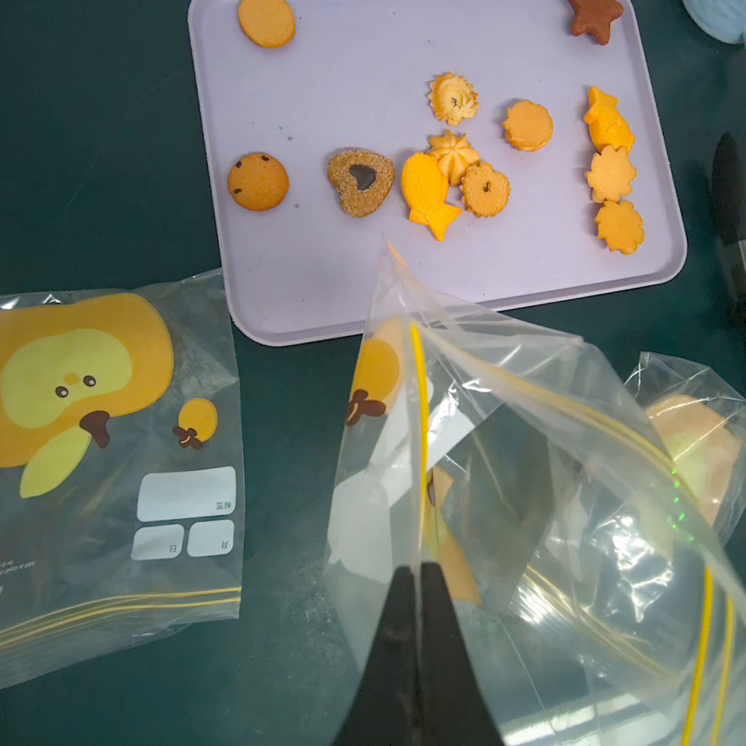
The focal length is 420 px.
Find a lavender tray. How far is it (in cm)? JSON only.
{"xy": [341, 271], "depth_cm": 31.8}
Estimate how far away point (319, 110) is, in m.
0.33
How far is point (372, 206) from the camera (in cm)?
32.0
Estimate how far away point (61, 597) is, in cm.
26.0
